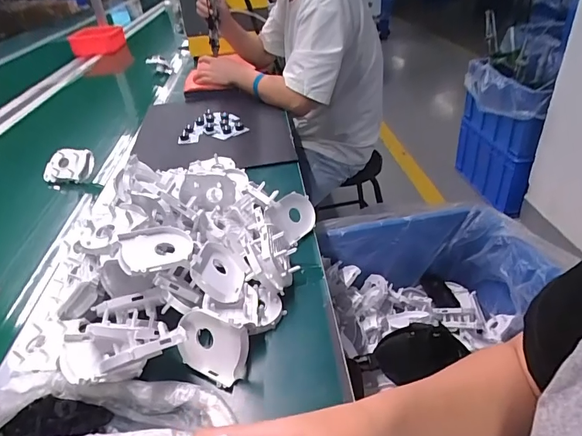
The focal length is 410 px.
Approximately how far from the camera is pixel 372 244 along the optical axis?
897 millimetres

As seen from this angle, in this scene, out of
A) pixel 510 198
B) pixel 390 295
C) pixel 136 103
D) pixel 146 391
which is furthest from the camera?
pixel 136 103

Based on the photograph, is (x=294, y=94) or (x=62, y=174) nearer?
(x=62, y=174)

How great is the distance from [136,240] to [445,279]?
731 mm

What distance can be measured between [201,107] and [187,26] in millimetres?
554

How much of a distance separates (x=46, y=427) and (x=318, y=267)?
0.35m

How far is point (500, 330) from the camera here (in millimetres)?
816

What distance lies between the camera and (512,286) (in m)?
0.76

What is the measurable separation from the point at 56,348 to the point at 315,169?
34.49 inches

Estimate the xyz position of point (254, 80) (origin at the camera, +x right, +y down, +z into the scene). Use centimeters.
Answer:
(-9.7, -37.1, 110.6)

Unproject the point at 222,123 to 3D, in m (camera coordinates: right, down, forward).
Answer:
(-0.165, -0.227, 0.985)

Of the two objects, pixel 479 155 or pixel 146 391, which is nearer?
pixel 146 391

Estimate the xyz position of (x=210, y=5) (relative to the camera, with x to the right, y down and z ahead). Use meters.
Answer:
(-0.212, -0.561, 1.083)

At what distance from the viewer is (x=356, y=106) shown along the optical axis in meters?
1.10

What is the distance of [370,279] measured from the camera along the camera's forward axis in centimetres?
91.2

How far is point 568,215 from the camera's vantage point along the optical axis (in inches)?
57.95

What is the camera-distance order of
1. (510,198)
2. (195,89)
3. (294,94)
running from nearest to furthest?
(294,94) → (195,89) → (510,198)

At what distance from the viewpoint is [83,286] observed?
47.1 cm

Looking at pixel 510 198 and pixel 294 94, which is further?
pixel 510 198

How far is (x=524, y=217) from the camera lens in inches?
61.74

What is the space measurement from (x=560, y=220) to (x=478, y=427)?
1.45 m

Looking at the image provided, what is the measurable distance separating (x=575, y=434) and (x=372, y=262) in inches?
26.89

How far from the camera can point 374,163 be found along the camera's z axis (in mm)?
1300
